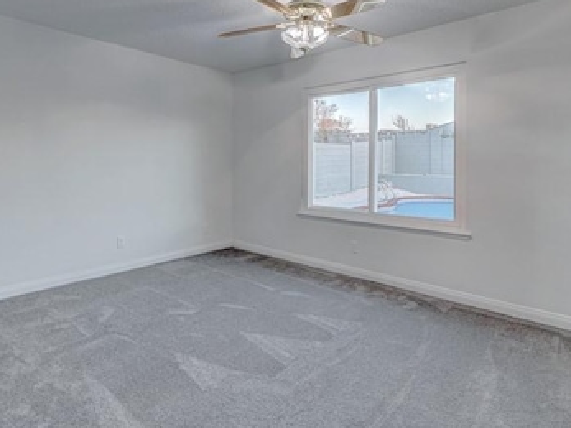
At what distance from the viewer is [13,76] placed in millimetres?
3665

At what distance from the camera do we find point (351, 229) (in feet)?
14.9

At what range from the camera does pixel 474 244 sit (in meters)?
3.64

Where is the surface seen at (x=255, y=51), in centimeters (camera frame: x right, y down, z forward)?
(-33, -182, 446)

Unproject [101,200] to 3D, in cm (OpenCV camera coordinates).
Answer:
(-195, -18, 444)

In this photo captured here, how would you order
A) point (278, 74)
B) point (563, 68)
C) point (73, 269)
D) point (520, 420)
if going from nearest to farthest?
1. point (520, 420)
2. point (563, 68)
3. point (73, 269)
4. point (278, 74)

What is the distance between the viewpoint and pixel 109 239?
4.54 metres

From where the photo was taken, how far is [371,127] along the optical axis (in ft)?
14.1

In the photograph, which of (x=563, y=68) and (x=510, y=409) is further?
(x=563, y=68)

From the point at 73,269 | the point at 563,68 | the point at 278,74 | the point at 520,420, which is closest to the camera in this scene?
the point at 520,420

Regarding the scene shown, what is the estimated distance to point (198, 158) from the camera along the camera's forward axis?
536 cm

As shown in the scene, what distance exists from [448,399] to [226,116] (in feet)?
14.2

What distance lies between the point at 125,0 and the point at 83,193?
2040 mm

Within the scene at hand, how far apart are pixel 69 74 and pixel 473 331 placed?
13.9 ft

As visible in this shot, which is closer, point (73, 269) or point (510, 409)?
point (510, 409)

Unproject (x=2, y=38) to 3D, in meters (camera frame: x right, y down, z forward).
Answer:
(-2.50, -1.56, 3.54)

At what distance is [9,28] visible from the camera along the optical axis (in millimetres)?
3564

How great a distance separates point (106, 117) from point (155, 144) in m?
0.65

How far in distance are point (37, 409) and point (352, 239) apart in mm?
3109

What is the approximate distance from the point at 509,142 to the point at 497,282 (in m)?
1.16

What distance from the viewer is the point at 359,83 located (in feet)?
14.1

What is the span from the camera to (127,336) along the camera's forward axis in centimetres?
307

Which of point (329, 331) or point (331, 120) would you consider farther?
point (331, 120)
